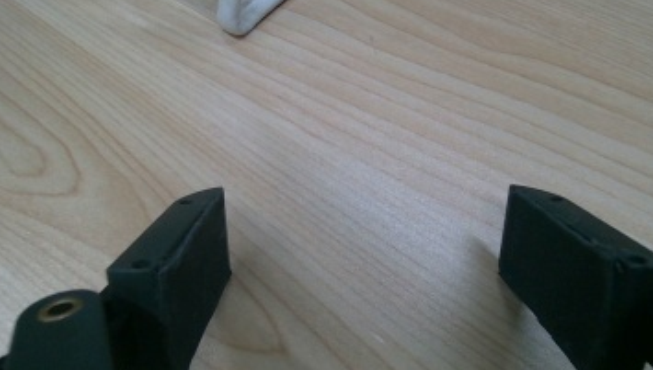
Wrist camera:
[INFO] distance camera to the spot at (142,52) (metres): 0.15
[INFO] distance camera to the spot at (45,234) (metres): 0.11
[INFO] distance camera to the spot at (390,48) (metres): 0.15
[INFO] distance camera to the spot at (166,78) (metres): 0.14
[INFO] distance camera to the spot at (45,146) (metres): 0.13
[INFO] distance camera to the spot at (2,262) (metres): 0.11
